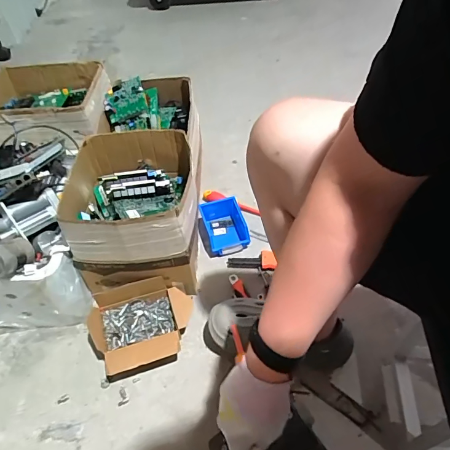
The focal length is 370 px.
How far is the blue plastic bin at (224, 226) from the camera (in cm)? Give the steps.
Edge pixels: (218, 200), (232, 253)
Actual size ≈ 15.2 cm
Size in the image = √((232 - 218)² + (253 - 200)²) = 55 px
Depth = focal length × actual size / size in the image = 370 × 15.2 / 55 = 102.3 cm
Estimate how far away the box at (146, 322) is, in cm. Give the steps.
Edge pixels: (89, 336), (193, 302)
Actual size ≈ 24.5 cm
Size in the image = √((193 - 89)² + (336 - 302)²) = 109 px
Depth = focal length × actual size / size in the image = 370 × 24.5 / 109 = 83.2 cm
